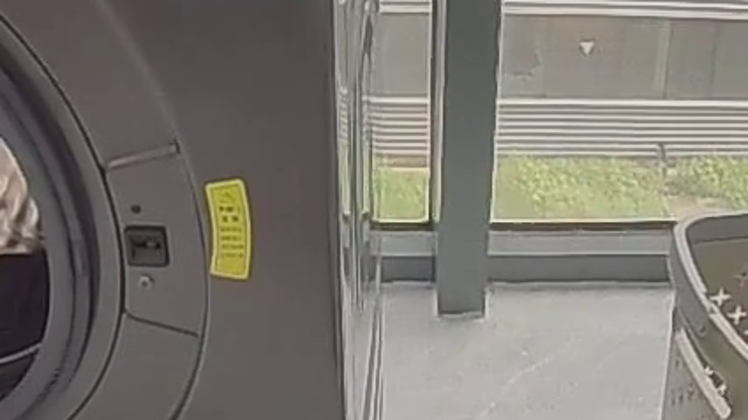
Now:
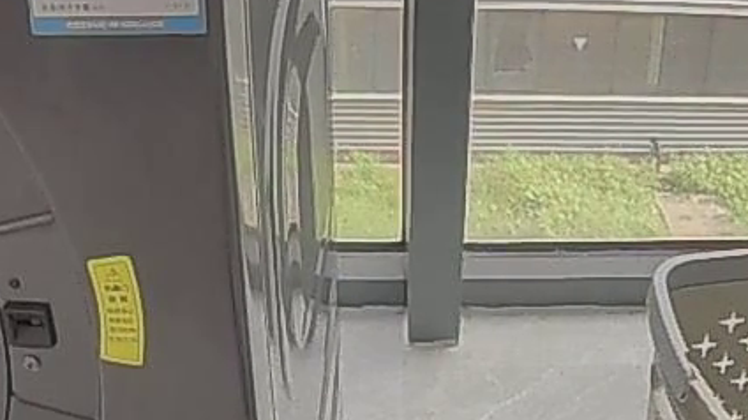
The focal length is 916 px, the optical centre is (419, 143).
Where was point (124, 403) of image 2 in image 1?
[225, 320]
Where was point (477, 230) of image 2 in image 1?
[501, 213]
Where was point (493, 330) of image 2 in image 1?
[517, 303]
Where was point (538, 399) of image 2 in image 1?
[562, 366]
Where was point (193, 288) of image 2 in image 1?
[296, 212]
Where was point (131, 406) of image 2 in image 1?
[231, 323]
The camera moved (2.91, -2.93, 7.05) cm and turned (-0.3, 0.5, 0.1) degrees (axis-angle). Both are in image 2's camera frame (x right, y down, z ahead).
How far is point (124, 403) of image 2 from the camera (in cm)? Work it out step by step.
Match in image 1: (225, 320)
Lens distortion: too large to triangulate
Depth by eye: about 38.8 cm
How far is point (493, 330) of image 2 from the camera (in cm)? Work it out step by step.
Match in image 1: (517, 303)
Lens distortion: small
Corrected for the turn = (517, 303) rotated by (0.3, -0.5, -0.1) degrees = (509, 298)
Disparity in y = 298 - 330 = -32 px
Pixels from centre = 298 - 143 = 155 px
Depth = (focal length * move down - pixels from centre * move ahead) / disparity = (916 * (-2.93) - 155 * 7.05) / (-32) = (-2683.88 - 1092.75) / (-32) = -3776.63 / (-32) = 118.0 cm
